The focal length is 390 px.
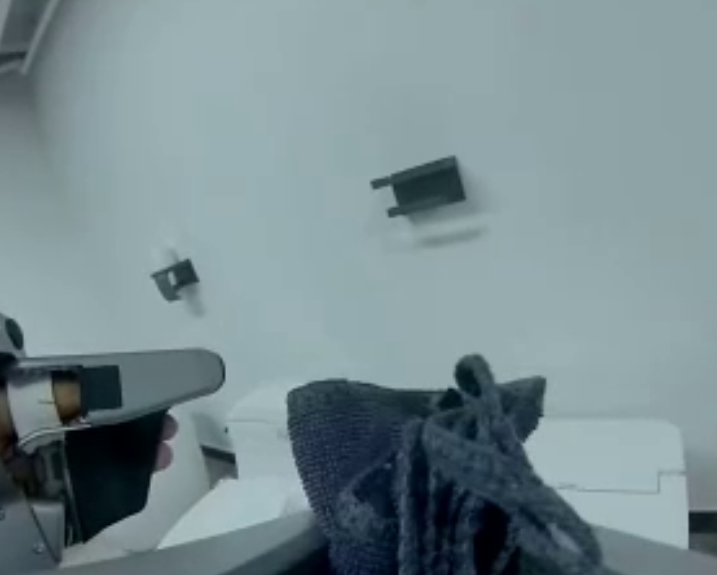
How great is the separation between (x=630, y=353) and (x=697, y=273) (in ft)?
0.763

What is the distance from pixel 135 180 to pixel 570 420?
1797 millimetres

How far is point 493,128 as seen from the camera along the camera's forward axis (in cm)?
73.9

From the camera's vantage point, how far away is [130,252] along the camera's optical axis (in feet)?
5.895

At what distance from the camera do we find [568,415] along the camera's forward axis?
87.1 cm

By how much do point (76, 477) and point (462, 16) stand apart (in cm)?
89.7

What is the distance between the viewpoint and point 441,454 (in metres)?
0.079

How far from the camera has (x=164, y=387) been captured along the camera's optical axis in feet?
0.623

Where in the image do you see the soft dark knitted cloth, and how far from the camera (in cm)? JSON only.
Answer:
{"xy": [436, 508], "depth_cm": 7.7}

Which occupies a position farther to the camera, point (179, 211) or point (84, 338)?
point (84, 338)

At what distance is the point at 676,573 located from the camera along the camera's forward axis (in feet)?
0.155

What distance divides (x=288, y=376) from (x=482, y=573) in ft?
4.692

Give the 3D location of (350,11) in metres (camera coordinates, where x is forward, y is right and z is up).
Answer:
(0.812, -0.033, 0.640)

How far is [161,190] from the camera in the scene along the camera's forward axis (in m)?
1.471

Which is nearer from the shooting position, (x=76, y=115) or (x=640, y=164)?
(x=640, y=164)

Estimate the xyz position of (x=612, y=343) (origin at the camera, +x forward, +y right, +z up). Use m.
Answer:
(0.746, 0.560, -0.120)

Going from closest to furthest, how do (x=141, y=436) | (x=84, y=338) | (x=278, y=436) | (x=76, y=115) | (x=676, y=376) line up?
1. (x=141, y=436)
2. (x=676, y=376)
3. (x=278, y=436)
4. (x=76, y=115)
5. (x=84, y=338)

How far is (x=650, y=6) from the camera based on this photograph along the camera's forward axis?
48.5 centimetres
